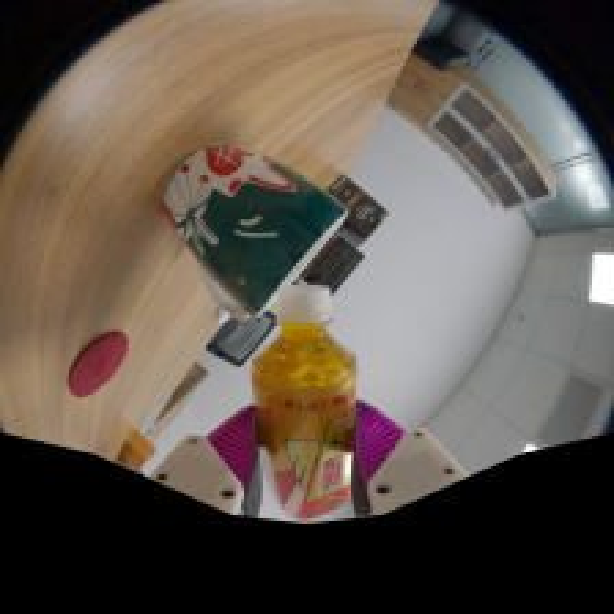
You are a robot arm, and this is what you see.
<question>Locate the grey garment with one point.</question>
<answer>I can't see the grey garment here.</answer>
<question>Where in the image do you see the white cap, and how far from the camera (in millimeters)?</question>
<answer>305,305, 109 mm</answer>
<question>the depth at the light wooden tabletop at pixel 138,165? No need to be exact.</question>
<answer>81 mm</answer>
